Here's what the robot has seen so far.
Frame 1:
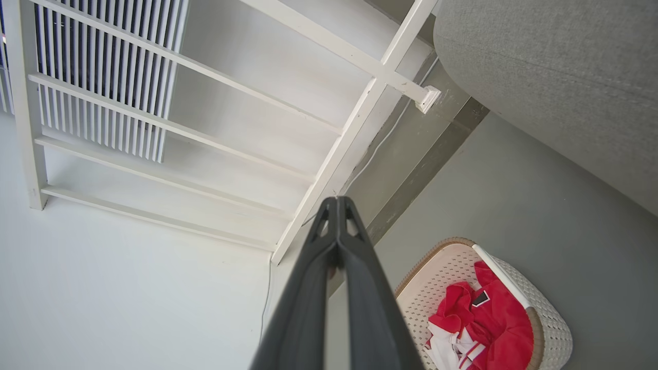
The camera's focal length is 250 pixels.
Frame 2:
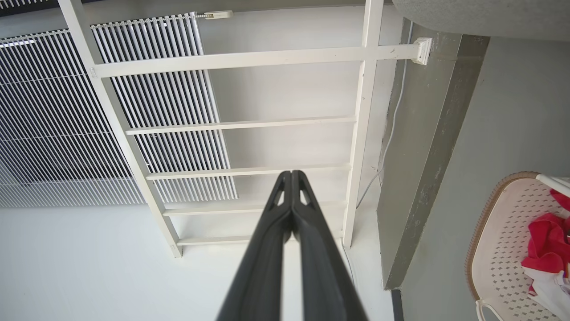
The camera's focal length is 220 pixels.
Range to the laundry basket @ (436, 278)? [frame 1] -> 48.4 centimeters
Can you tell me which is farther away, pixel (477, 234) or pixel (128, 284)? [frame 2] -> pixel (128, 284)
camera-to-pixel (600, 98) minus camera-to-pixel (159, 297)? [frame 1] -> -75.7 centimeters
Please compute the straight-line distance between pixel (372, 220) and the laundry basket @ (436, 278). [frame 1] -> 33.6 centimeters
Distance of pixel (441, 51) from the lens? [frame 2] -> 56.2 centimeters
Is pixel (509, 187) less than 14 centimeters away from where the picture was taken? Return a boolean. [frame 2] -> false
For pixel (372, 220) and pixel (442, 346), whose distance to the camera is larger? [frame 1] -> pixel (372, 220)
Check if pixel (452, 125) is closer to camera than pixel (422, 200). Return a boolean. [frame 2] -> true
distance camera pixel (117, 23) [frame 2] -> 68.8 centimeters
